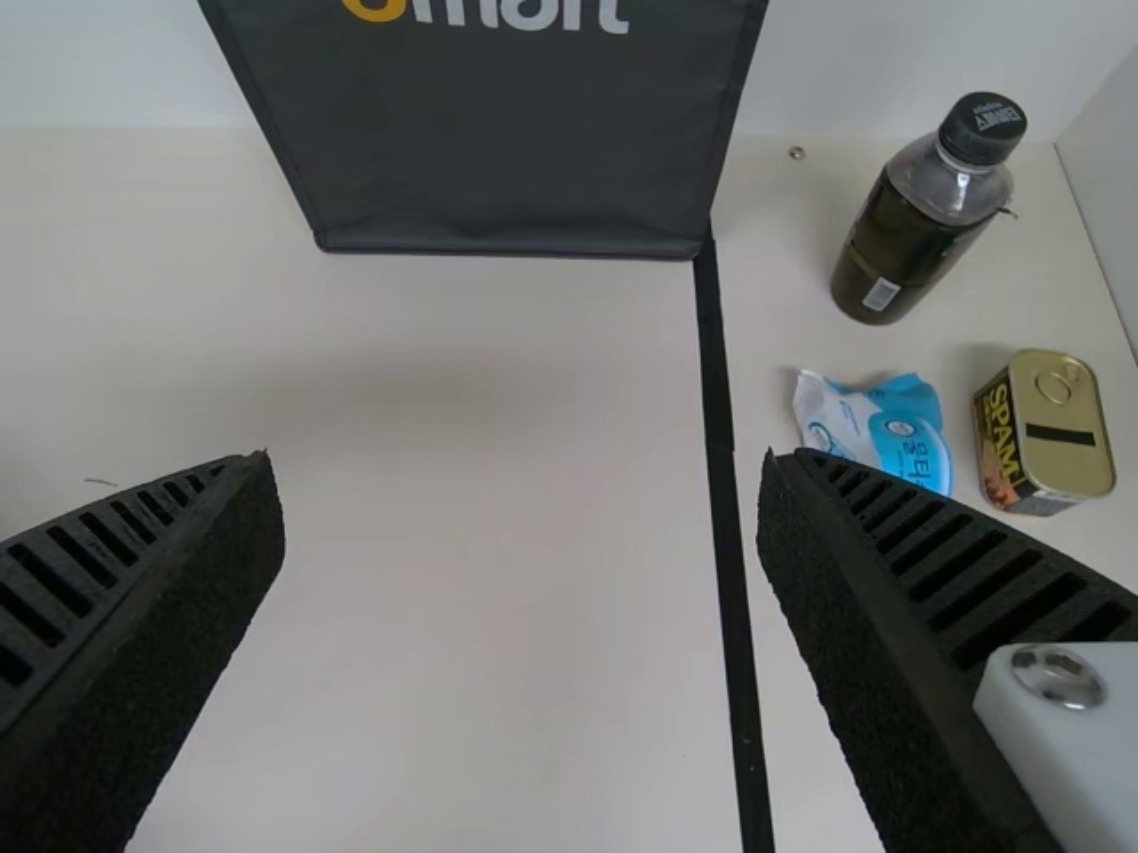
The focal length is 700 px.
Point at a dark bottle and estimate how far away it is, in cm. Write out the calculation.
Location: (937, 194)
Opposite edges: (839, 307), (1014, 105)
Span in the image = sqrt((1014 - 839)**2 + (307 - 105)**2) = 267 px
Physical span ~ 16.7 cm
Depth = focal length * physical span / span in the image = 700 * 16.7 / 267 = 43.8 cm
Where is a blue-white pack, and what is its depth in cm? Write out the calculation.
Location: (886, 425)
Opposite edges: (797, 387), (942, 439)
Span in the image = sqrt((942 - 797)**2 + (439 - 387)**2) = 154 px
Physical span ~ 9.4 cm
Depth = focal length * physical span / span in the image = 700 * 9.4 / 154 = 42.7 cm
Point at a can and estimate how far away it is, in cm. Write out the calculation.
Location: (1037, 416)
Opposite edges: (1021, 350), (1055, 512)
Span in the image = sqrt((1055 - 1021)**2 + (512 - 350)**2) = 166 px
Physical span ~ 10.6 cm
Depth = focal length * physical span / span in the image = 700 * 10.6 / 166 = 44.7 cm
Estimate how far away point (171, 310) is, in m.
0.511
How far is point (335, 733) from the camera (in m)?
0.394
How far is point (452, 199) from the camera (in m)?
0.491
